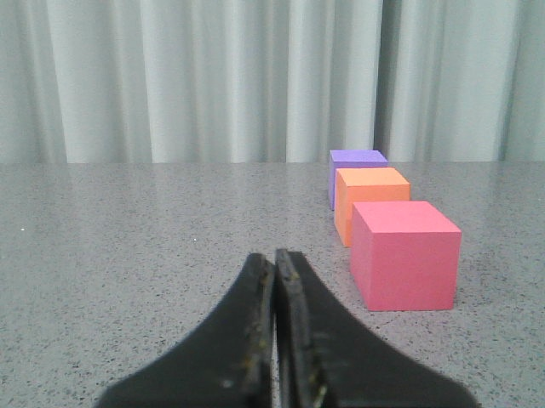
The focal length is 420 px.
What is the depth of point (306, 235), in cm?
41.7
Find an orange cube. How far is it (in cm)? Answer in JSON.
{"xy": [381, 183], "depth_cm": 37.5}
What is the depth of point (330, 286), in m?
0.322
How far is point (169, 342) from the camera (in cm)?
26.1
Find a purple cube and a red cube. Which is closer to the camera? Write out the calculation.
Purple cube: pixel (341, 159), depth ≈ 47.4 cm
Red cube: pixel (405, 244), depth ≈ 27.6 cm
Comparison: 27.6 < 47.4
Closer: red cube
